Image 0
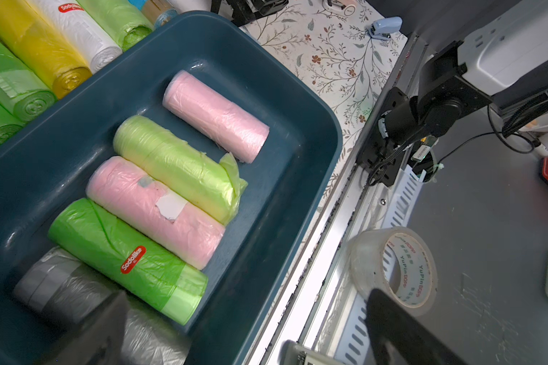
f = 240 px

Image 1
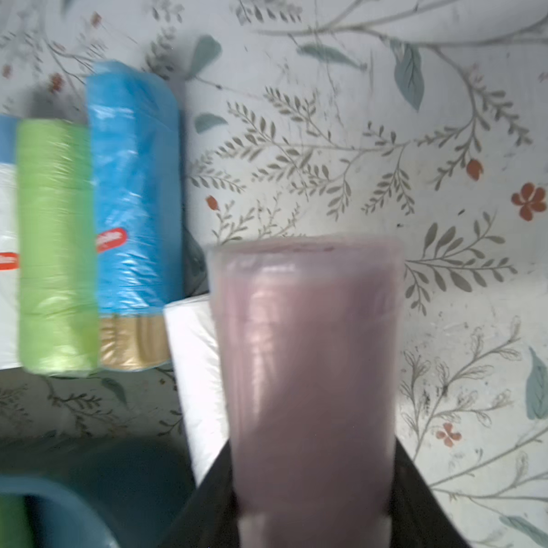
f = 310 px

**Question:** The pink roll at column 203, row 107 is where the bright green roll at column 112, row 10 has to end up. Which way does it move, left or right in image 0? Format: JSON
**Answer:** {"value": "right"}

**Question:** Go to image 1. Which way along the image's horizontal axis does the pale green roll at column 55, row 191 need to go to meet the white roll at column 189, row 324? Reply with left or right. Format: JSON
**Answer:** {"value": "right"}

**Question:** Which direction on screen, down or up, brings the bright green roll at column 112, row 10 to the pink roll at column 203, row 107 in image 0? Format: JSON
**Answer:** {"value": "down"}

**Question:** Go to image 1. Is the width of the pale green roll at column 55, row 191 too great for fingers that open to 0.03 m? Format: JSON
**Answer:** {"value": true}

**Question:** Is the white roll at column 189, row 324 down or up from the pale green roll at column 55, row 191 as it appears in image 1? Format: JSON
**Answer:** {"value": "down"}

